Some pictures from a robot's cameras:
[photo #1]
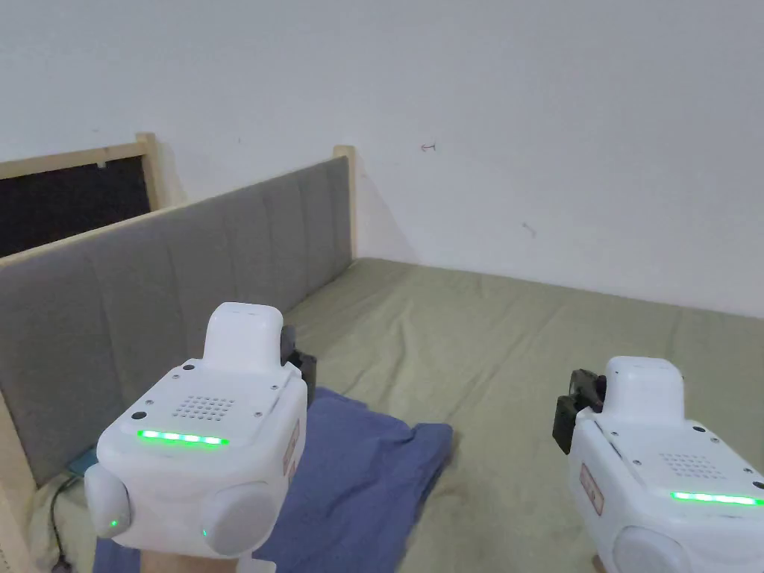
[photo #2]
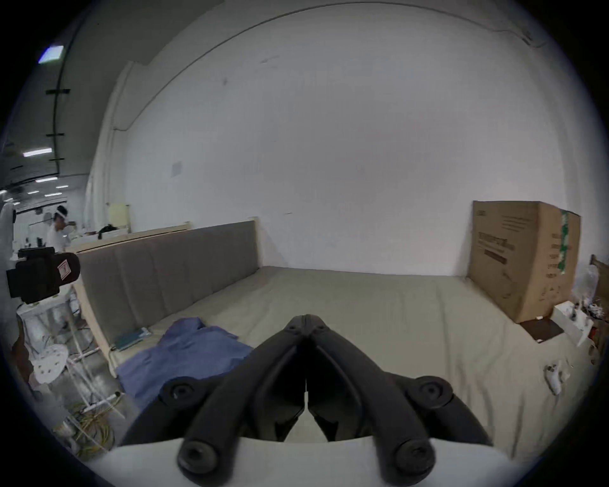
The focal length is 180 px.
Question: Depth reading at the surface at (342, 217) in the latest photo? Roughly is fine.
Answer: 1.11 metres

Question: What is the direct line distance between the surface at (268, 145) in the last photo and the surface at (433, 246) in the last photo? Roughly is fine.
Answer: 1.31 metres

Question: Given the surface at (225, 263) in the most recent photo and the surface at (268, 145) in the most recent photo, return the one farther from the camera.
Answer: the surface at (268, 145) in the most recent photo

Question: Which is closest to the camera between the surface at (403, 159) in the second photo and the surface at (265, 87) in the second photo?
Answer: the surface at (403, 159) in the second photo

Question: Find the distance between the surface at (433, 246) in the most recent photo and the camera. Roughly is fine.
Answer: 0.93 metres

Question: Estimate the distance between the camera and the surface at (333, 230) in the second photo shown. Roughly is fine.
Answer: 1.14 metres

